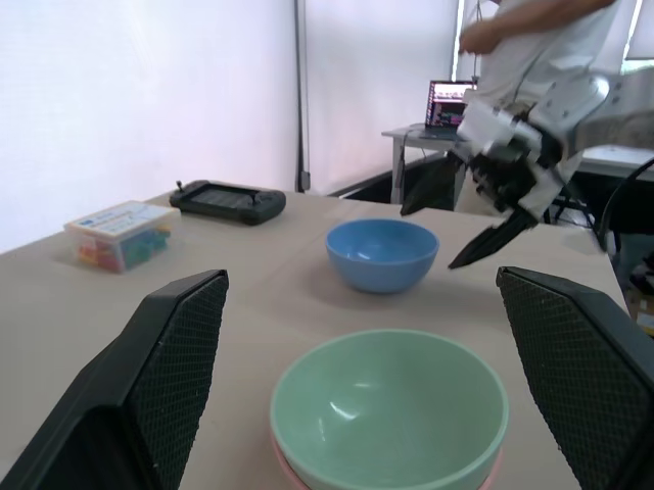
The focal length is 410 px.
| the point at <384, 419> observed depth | 29.0cm |
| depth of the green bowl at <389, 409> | 29.2cm |
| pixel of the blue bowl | <381, 253> |
